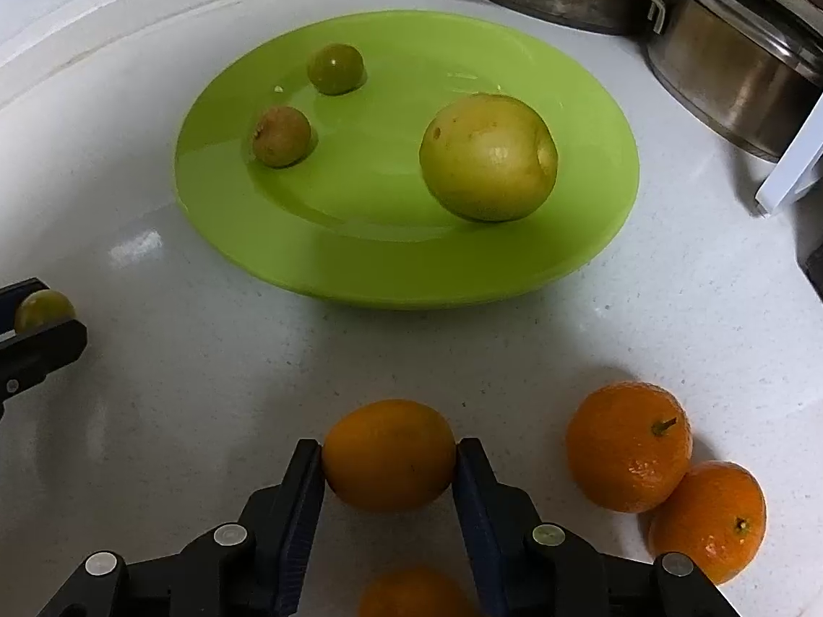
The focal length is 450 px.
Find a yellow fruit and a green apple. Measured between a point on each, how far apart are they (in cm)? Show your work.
Yellow fruit: pixel (387, 458), depth ≈ 10.4 cm
Green apple: pixel (488, 154), depth ≈ 13.7 cm
Gap in the image plane ≈ 9.5 cm
Depth gap = 13.7 - 10.4 = 3.3 cm
Straight-line distance = √(gap in the image plane² + depth gap²) = √(9.5² + 3.3²) = 10.1 cm
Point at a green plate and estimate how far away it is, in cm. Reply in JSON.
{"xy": [351, 226], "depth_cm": 16.9}
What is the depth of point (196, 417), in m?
0.14
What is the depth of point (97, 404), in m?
0.14
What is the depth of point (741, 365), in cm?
14.7
